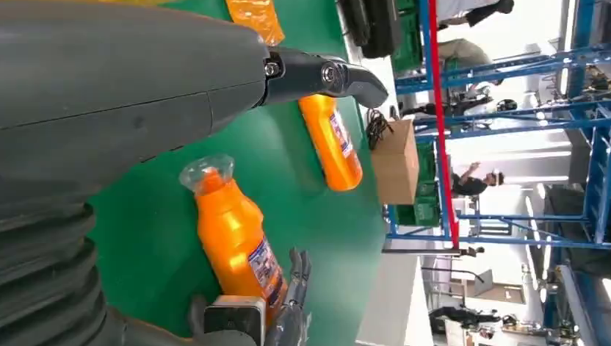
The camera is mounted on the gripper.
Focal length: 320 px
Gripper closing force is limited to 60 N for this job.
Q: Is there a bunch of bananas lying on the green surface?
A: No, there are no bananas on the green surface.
Q: How far is point x=267, y=286 from where the picture was taken? A rough figure will do.
A: Approximately 14 inches.
Q: Point x=236, y=159 or the orange bottle located at x=239, y=239: which one is farther away from the camera?
A: Point x=236, y=159.
Q: What distance separates point x=228, y=231 from the camera? A rough figure will do.
A: Approximately 13 inches.
Q: Where along the depth axis is point x=178, y=167, counting from the camera? A rough figure will do.
A: Approximately 14 inches.
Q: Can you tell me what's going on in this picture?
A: Dark robot arms reach over a green tabletop holding orange bottles and a cardboard box, with blue metal frames and people in the room beyond.
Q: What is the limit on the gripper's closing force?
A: 60 N
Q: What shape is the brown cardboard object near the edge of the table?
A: Box-shaped, with flat sides
